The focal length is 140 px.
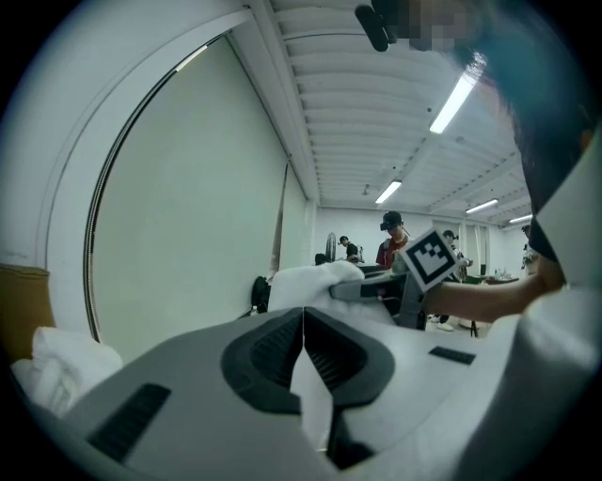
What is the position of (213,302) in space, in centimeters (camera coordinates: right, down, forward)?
(-58.4, 43.1, 81.2)

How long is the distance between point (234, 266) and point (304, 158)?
1.924 m

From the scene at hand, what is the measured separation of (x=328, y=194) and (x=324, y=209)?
540 mm

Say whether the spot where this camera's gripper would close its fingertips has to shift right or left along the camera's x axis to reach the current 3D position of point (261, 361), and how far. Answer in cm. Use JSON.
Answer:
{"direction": "left", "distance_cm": 2.8}

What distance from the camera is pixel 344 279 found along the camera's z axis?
0.227m

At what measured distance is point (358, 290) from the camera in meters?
0.193

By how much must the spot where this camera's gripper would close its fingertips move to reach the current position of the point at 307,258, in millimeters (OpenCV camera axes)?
(137, 446, 3368)

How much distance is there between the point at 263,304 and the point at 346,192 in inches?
131.78

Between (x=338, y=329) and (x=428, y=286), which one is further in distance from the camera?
(x=428, y=286)

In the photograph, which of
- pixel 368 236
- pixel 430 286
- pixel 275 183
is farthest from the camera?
pixel 368 236

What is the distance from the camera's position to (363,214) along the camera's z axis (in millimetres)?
4093

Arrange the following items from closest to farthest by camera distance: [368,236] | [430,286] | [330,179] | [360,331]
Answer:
[360,331]
[430,286]
[330,179]
[368,236]

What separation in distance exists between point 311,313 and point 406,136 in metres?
2.573

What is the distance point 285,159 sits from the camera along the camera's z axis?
1.910 meters

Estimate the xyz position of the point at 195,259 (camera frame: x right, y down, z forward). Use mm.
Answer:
(-581, 115, 666)

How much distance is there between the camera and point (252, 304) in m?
1.338

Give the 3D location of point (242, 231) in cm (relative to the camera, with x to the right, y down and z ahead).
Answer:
(-48.7, -6.0, 111.6)

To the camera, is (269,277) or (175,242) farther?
(269,277)

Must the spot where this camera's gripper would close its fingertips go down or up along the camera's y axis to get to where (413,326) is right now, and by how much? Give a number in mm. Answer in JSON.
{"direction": "down", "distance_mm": 69}

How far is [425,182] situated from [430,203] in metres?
1.424

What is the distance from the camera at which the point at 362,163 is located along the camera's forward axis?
7.730ft

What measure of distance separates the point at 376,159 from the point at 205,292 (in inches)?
116.29

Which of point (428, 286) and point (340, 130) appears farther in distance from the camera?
point (340, 130)

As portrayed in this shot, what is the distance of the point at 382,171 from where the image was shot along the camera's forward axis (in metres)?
2.459

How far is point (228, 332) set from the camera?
0.210 feet

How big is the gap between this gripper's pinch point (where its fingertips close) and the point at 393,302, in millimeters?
151

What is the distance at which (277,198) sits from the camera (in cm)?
177.1
